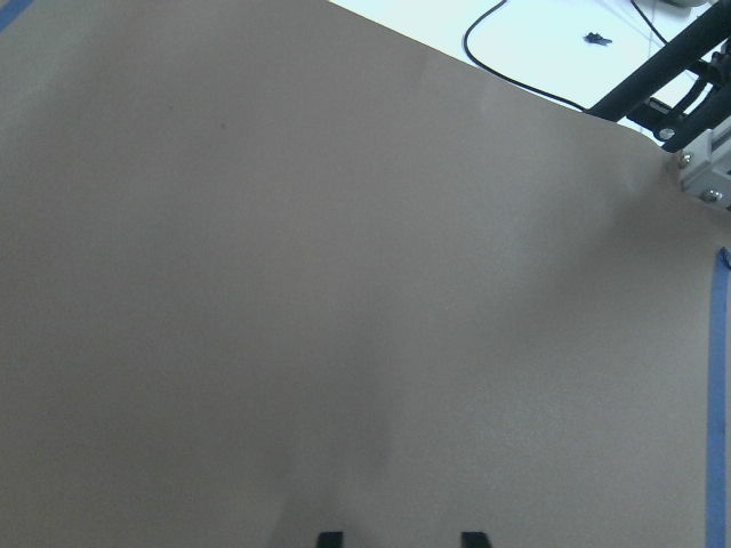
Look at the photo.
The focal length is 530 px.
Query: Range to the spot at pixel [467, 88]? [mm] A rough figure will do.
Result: approximately 317 millimeters
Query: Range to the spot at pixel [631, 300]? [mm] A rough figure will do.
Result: approximately 276 millimeters
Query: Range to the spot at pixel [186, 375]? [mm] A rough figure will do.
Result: approximately 209 millimeters
